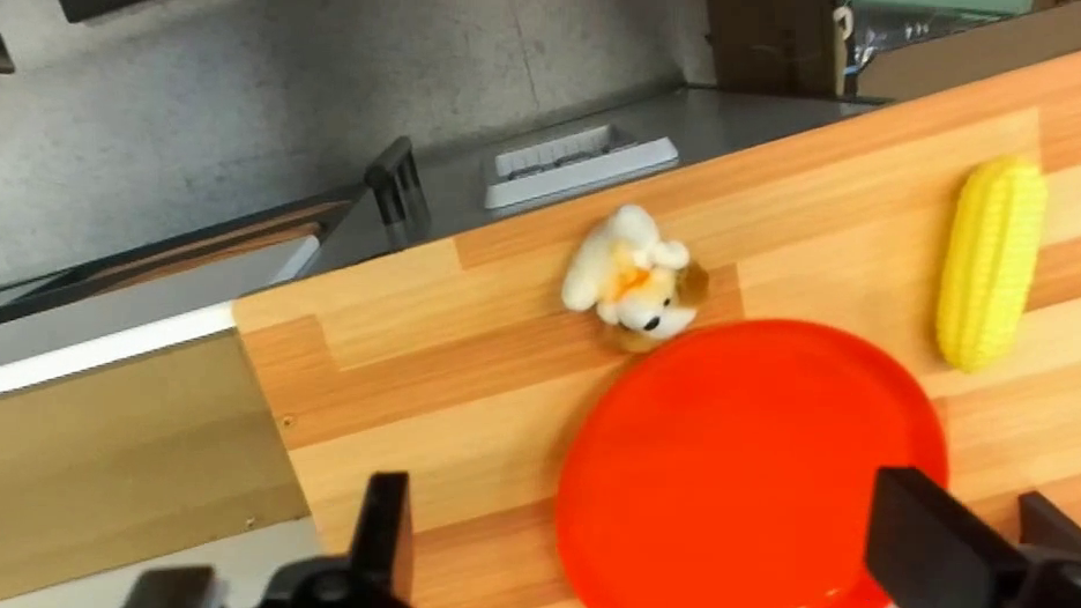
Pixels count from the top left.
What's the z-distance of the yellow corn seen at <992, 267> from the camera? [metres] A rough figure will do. 0.35 meters
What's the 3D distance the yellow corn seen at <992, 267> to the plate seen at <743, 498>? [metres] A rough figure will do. 0.15 meters
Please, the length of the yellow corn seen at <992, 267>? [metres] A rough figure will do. 0.09 meters
